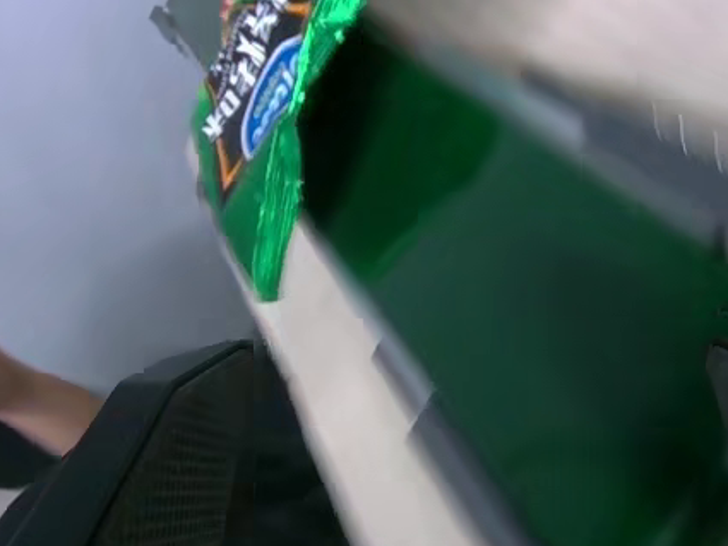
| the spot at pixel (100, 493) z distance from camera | 0.062 m |
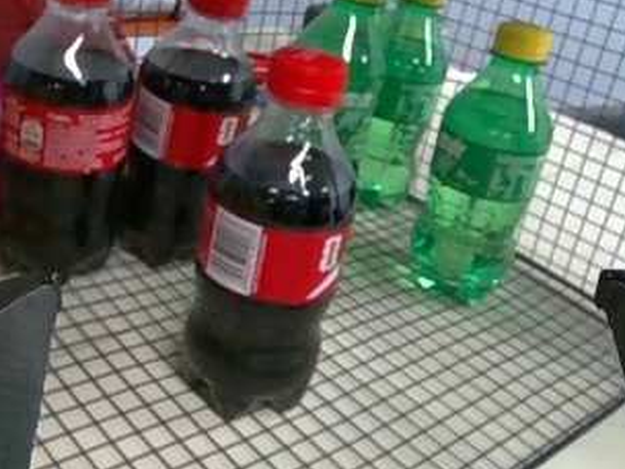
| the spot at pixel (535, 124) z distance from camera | 0.431 m |
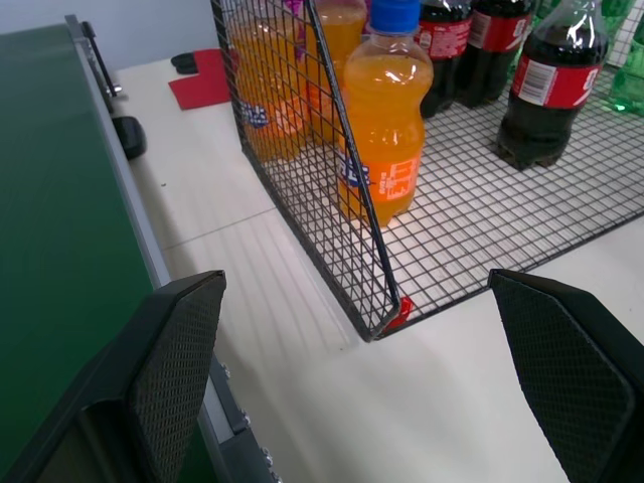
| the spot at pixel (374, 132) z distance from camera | 0.263 m |
